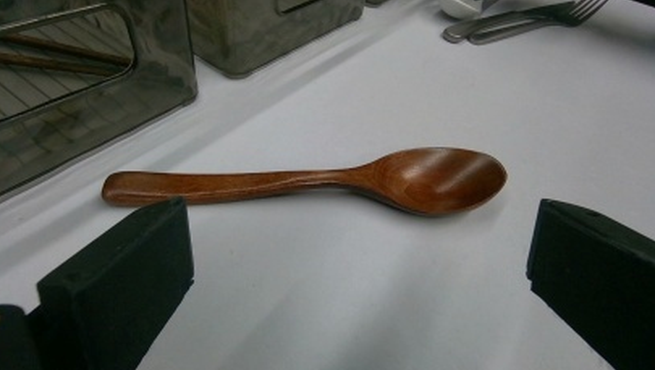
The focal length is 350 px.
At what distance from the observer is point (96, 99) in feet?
0.504

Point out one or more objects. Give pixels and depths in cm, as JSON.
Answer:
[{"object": "brown wooden spoon", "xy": [309, 181], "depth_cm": 16.2}]

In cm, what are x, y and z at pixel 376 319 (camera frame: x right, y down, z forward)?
(1.9, 5.2, 13.5)

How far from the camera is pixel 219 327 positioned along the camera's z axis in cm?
12.5

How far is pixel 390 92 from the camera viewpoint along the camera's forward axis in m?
0.236

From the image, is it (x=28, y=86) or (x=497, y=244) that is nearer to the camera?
(x=497, y=244)

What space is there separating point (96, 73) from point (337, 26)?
0.563 ft

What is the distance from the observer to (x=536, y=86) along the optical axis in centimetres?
26.8

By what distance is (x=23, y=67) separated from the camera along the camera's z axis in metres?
0.196

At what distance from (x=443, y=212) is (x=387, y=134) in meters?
0.064

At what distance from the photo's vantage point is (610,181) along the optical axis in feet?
0.684

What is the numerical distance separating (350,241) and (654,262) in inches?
4.22

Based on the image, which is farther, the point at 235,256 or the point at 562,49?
the point at 562,49

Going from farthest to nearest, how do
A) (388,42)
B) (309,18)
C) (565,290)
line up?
(388,42)
(309,18)
(565,290)

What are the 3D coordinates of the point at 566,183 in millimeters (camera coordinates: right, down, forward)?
(139, -1, 202)

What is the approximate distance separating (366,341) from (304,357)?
0.077 feet

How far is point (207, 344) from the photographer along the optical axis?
12.1 centimetres

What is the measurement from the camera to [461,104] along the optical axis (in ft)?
0.784
